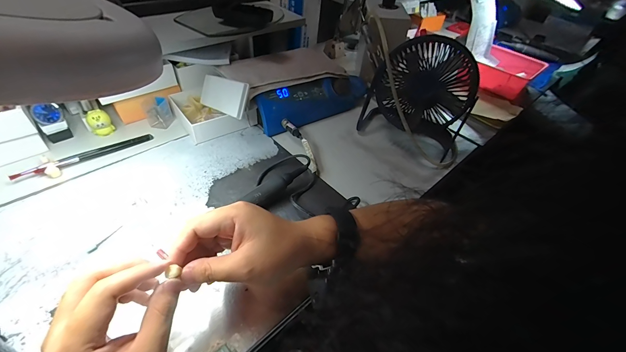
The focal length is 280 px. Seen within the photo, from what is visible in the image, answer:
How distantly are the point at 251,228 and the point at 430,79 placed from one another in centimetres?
42.5

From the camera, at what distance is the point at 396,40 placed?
2.030 ft

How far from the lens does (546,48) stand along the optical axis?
1097mm

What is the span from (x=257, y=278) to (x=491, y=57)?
3.318 ft

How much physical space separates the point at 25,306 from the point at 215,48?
495mm

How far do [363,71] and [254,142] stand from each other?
1.086ft

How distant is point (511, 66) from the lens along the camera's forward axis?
86.4cm

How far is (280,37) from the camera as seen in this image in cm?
72.7

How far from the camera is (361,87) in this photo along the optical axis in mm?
639

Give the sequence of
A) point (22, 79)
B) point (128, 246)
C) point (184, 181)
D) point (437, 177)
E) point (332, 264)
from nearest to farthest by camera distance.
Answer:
point (22, 79) < point (332, 264) < point (128, 246) < point (184, 181) < point (437, 177)

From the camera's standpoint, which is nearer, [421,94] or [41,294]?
[41,294]

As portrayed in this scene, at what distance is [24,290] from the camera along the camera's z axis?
0.31 m

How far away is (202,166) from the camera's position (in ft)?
1.53

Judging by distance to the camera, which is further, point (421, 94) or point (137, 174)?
point (421, 94)

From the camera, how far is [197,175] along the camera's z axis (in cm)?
45.1

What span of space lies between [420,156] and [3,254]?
2.042ft

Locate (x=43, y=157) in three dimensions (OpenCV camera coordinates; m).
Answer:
(-0.416, -0.028, 0.430)

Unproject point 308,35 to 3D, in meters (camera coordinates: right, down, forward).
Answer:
(-0.011, -0.367, 0.727)

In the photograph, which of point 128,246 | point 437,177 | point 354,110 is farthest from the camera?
point 354,110

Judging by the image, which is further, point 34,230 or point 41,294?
point 34,230

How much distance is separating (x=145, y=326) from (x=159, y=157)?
1.069ft

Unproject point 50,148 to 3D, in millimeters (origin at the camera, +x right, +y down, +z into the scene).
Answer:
(-446, -46, 474)

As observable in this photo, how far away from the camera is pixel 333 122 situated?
1.986 ft
